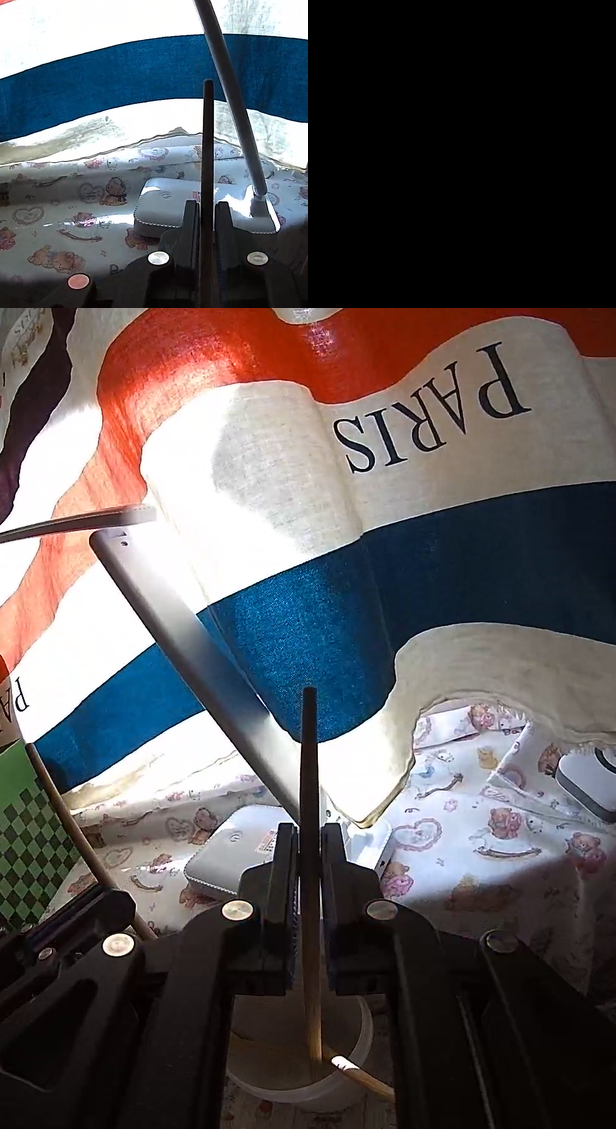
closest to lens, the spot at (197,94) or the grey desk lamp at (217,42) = grey desk lamp at (217,42)
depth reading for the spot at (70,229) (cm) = 22.6
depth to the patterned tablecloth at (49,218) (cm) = 23.6
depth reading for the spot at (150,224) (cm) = 21.1
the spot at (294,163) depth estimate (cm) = 19.6
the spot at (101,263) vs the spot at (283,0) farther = spot at (101,263)
